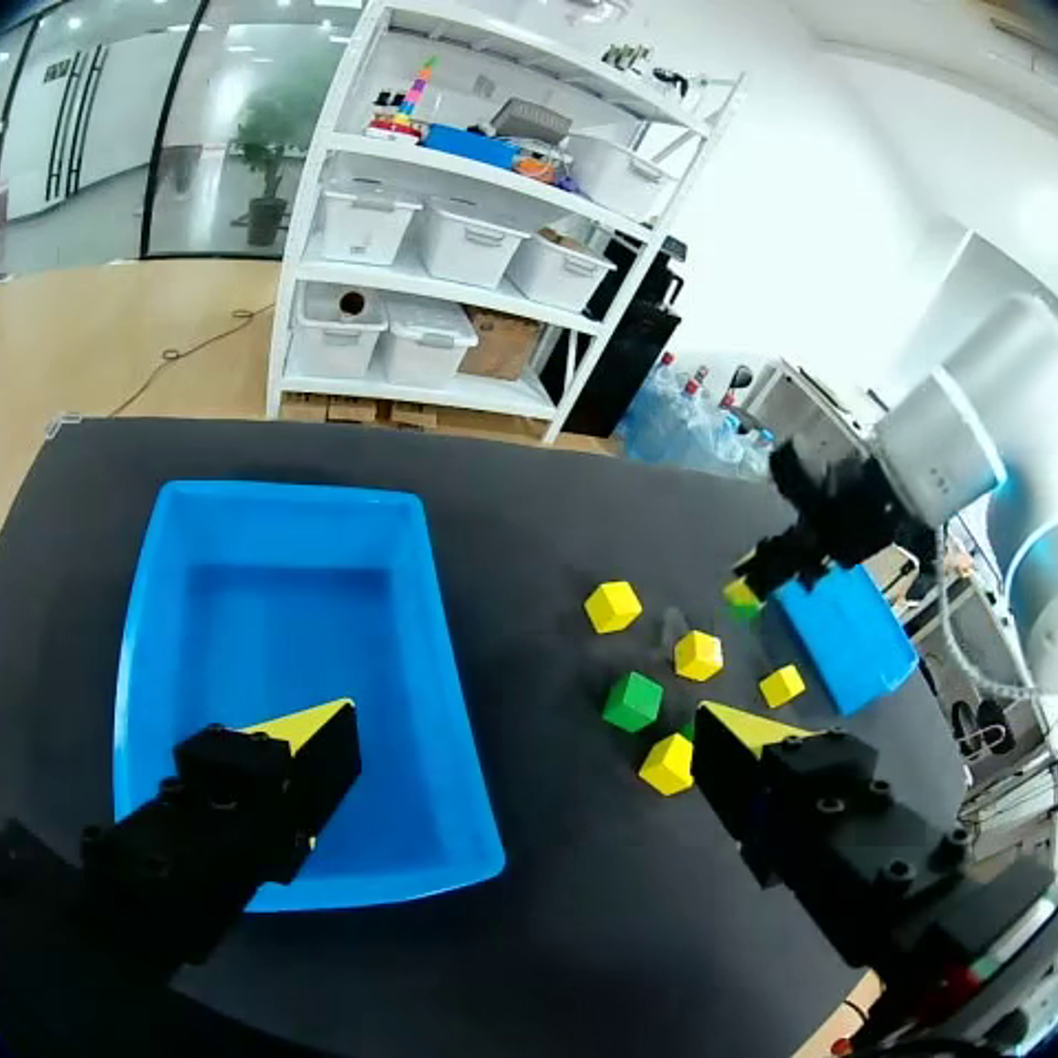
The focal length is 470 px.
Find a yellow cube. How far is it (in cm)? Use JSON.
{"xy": [613, 607], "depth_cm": 36.0}
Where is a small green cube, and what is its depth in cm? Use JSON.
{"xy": [631, 704], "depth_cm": 30.2}
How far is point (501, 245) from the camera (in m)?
1.231
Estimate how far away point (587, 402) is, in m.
1.916
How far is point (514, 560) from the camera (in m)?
0.388
